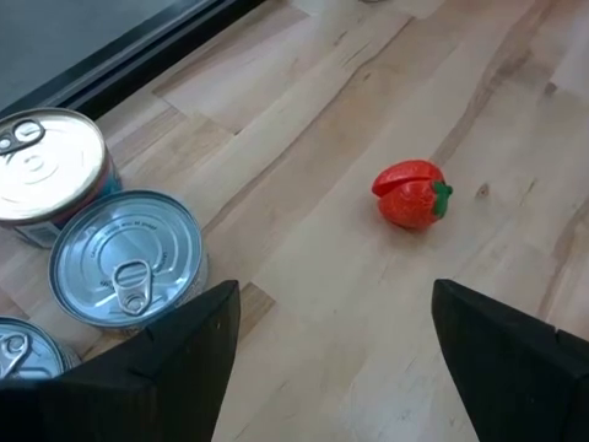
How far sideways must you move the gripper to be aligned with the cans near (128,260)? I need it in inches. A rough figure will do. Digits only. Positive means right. -4
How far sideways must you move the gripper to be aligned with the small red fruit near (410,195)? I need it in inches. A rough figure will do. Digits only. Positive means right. +2
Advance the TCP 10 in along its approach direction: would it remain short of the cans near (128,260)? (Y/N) N
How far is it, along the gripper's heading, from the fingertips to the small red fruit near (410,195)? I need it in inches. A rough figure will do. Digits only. 6
